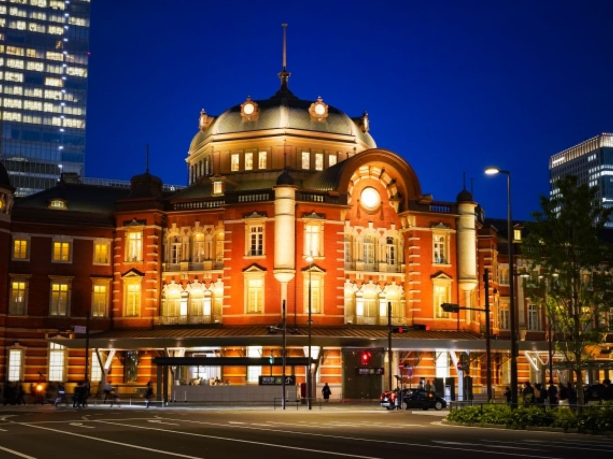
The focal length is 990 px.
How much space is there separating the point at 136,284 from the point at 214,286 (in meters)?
5.67

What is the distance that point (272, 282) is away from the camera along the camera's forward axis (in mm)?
66082

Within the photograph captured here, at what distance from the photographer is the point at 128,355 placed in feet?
227

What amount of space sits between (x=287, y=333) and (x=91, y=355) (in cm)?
1557

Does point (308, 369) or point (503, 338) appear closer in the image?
point (308, 369)

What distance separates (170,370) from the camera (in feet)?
212

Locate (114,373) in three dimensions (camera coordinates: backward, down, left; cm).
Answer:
(-6929, 1008, 1344)

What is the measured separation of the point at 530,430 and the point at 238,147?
4649 centimetres

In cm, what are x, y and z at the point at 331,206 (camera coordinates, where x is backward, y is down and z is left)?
(-6761, -155, -171)

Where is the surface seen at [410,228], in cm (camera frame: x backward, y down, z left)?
(-6963, -10, -731)

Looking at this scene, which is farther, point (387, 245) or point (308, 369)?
point (387, 245)

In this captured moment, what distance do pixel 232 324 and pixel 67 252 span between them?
44.3 ft

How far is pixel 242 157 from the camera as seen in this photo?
76.6 meters

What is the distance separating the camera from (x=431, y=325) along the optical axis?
227 feet

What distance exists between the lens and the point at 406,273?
69698mm

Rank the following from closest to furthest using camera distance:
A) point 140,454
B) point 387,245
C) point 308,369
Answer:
1. point 140,454
2. point 308,369
3. point 387,245

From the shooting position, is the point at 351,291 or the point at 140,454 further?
the point at 351,291

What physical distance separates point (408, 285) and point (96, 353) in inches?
863

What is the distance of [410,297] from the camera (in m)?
68.9

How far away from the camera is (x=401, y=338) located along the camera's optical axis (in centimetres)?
6286

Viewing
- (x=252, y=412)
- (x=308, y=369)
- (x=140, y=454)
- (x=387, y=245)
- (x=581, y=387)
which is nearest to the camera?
(x=140, y=454)

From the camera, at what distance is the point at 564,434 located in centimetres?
3225

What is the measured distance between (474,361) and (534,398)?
20.7 m
